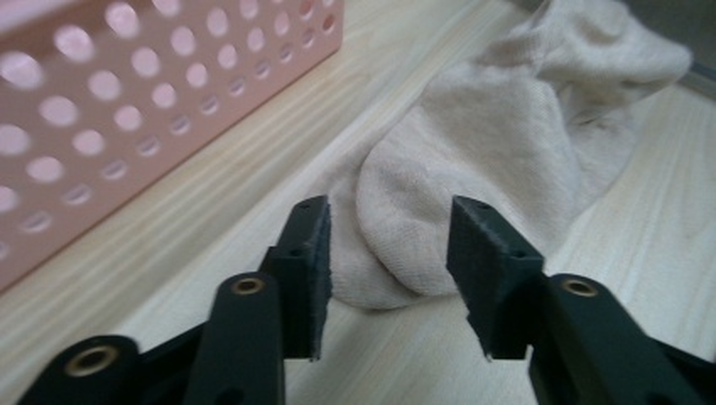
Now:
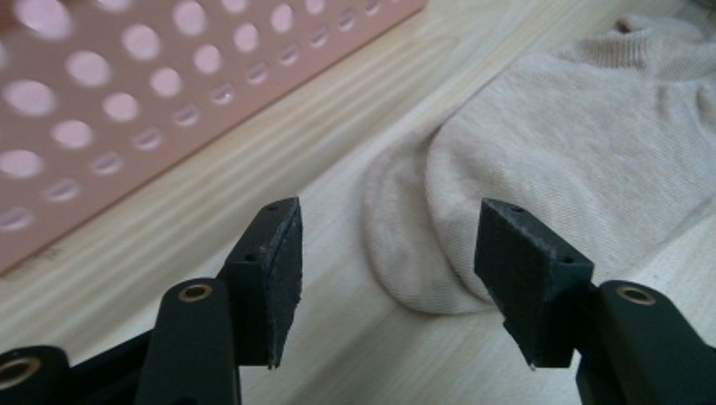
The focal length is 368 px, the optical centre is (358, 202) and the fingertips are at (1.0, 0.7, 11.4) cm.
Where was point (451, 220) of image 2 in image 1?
[378, 229]
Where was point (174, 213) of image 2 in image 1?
[110, 261]
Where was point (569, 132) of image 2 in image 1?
[478, 143]
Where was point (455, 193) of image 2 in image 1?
[384, 205]
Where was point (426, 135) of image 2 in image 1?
[359, 157]
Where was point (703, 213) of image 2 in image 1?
[594, 197]
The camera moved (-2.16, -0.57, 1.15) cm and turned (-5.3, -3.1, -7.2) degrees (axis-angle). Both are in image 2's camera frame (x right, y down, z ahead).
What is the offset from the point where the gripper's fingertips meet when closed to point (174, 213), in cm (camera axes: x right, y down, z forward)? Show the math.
Match in image 1: (110, 261)
Lens distortion: small
With the camera's turn undone = (110, 261) rotated by (5.3, 3.1, 7.2) degrees = (136, 196)
Shift in x = 136 − 174 = -38 px
Pixels from centre = 136 − 358 = -222 px
Depth = (focal length × move right − pixels from centre × move ahead) ÷ shift = (368 × (-2.16) − (-222) × 1.15) ÷ (-38) = (-794.88 − (-255.3)) ÷ (-38) = -539.58 ÷ (-38) = 14.2 cm
Right of the camera = (x − centre x) × depth ÷ focal length = (174 − 358) × 14.2 ÷ 368 = -7.1 cm
Down from the camera = (y − centre y) × depth ÷ focal length = (213 − 202) × 14.2 ÷ 368 = 0.4 cm
From the fingertips = (right, down, depth) − fingertips = (-7.1, 0.4, 14.2) − (1.0, 0.7, 11.4) = (-8.1, -0.3, 2.8) cm
Would closing now pinch that exact spot? no
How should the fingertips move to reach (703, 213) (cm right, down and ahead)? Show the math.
Match in image 1: (594, 197)
Lens distortion: small
With the camera's turn undone = (594, 197) rotated by (5.3, 3.1, 7.2) degrees = (624, 194)
Shift in x = 624 − 703 = -79 px
Pixels from centre = 624 − 358 = 266 px
Depth = (focal length × move right − pixels from centre × move ahead) ÷ shift = (368 × (-2.16) − 266 × 1.15) ÷ (-79) = (-794.88 − 305.9) ÷ (-79) = -1100.78 ÷ (-79) = 13.9 cm
Right of the camera ≈ 13.2 cm
Down from the camera ≈ 0.4 cm
From the fingertips = (right, down, depth) − fingertips = (13.2, 0.4, 13.9) − (1.0, 0.7, 11.4) = (12.2, -0.3, 2.5) cm
Would closing now pinch that exact spot? no
